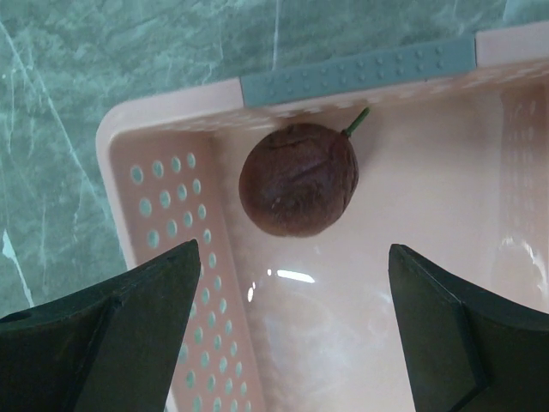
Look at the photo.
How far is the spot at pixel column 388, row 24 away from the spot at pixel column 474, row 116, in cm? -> 6.7
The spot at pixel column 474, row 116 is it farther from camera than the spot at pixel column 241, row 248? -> no
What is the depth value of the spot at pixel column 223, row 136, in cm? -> 22.3
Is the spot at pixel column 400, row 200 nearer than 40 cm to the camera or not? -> yes
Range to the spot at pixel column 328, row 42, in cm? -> 20.0
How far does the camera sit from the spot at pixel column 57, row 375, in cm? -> 6.9
